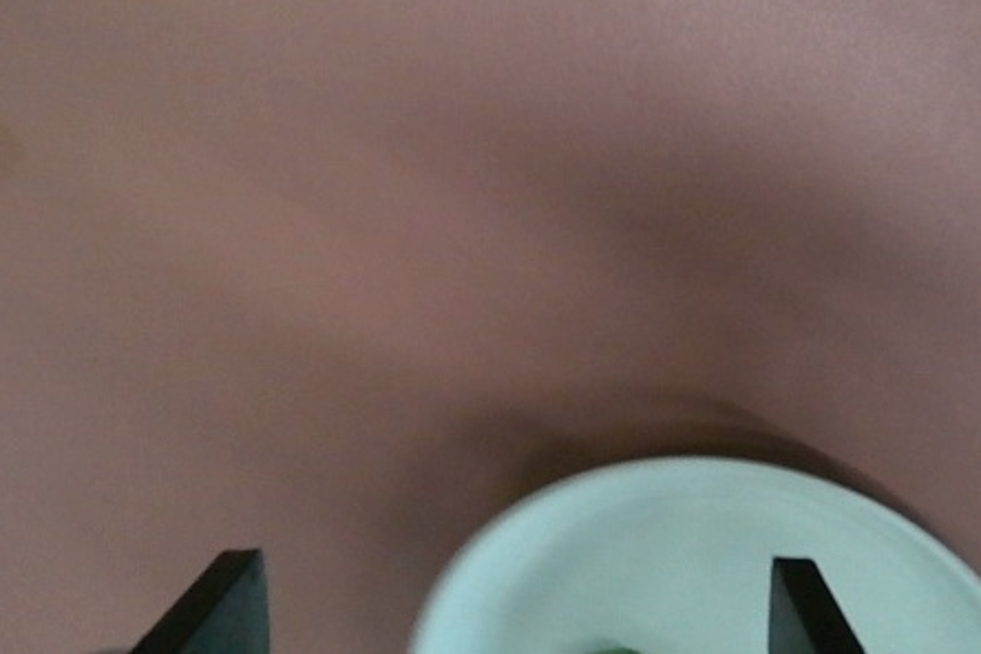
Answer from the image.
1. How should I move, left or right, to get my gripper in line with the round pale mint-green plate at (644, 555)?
right
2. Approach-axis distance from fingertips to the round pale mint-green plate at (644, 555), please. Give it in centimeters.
10.7 cm
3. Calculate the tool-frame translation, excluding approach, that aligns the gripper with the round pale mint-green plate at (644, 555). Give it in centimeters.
right: 3.2 cm and down: 4.8 cm
